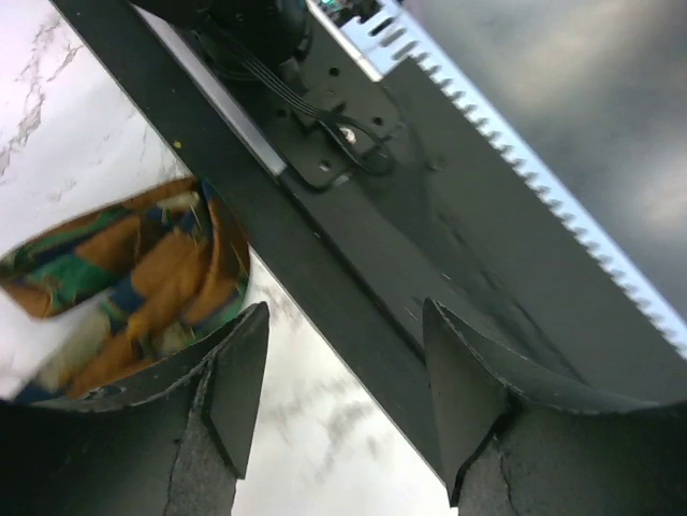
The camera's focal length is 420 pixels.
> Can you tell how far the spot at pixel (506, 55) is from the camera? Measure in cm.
26.0cm
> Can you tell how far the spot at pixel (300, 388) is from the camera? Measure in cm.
24.1cm
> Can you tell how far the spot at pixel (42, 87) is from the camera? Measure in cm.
25.9cm
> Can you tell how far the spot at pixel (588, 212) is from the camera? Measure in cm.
25.0cm
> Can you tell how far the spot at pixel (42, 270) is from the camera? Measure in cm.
22.6cm
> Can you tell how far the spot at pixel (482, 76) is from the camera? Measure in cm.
25.8cm
